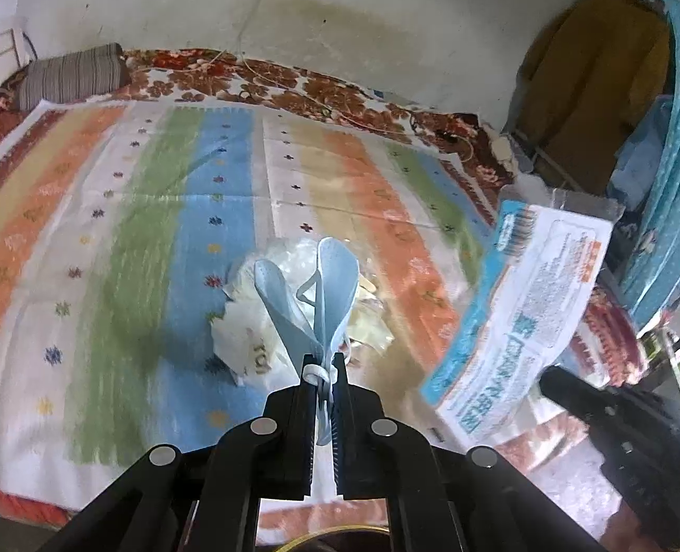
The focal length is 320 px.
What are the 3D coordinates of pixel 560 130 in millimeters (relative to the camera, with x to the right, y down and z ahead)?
(888, -588, 976)

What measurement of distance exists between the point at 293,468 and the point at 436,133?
1.22m

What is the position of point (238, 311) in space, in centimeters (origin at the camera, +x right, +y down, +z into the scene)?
(-9.5, 3.3, 29.0)

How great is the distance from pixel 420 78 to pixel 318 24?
44.8 centimetres

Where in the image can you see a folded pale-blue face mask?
(317, 298)

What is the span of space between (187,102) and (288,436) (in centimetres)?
89.6

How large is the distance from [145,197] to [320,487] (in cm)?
47.5

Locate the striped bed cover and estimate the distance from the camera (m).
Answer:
(107, 235), 0.361 m

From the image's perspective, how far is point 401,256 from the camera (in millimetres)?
550

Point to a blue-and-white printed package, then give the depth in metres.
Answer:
(527, 319), 0.173 metres

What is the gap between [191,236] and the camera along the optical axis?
41.7 cm

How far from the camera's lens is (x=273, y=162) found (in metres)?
0.61

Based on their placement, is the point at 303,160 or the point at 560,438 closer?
the point at 560,438

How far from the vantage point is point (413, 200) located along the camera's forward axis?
0.72 m

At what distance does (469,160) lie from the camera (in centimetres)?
105.8

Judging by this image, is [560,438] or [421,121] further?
[421,121]

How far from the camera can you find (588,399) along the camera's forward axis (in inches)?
5.11

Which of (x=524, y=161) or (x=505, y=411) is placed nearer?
(x=505, y=411)

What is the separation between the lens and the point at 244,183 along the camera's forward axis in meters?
0.54

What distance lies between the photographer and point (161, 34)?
2.473 feet
